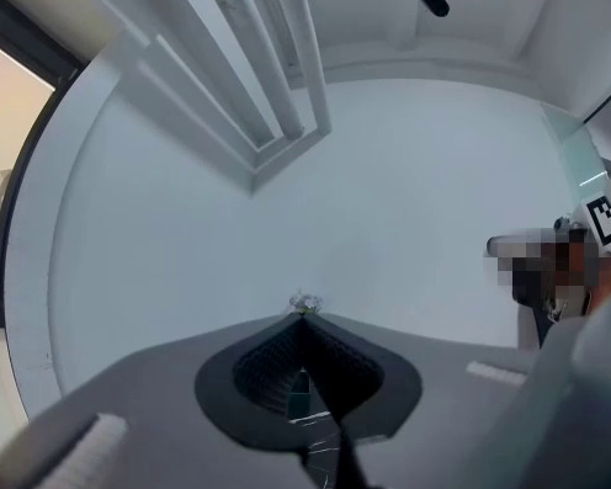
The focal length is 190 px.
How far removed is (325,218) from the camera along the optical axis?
3.347 feet

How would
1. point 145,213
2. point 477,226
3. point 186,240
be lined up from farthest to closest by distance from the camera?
point 477,226 > point 186,240 > point 145,213

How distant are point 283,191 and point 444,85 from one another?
1514 mm

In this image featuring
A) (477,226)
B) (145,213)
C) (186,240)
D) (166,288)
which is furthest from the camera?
(477,226)

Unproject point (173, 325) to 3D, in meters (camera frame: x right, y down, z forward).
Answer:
(-0.505, 0.324, 0.606)

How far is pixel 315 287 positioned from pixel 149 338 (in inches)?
30.09

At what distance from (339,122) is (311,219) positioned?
72.0cm

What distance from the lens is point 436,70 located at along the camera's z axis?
1.099 metres

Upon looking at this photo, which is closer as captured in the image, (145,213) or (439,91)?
(145,213)

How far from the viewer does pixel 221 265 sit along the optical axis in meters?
0.912

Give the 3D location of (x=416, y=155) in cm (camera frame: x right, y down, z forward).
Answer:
(66.8, -51.6, 92.9)

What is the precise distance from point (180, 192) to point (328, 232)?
736mm

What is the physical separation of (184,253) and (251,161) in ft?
2.601

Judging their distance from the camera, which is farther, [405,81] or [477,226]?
[405,81]

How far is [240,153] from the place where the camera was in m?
1.038

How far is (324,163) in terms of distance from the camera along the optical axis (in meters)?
1.075

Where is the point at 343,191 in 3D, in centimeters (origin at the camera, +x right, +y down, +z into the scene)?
(21.6, -30.2, 101.9)

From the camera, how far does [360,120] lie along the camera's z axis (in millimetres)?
1055

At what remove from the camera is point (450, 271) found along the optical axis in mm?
810

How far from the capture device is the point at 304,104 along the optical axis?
119.4cm

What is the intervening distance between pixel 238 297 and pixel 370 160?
44.69 inches

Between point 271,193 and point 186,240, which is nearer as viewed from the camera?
point 186,240

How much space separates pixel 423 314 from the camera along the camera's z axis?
2.697 ft
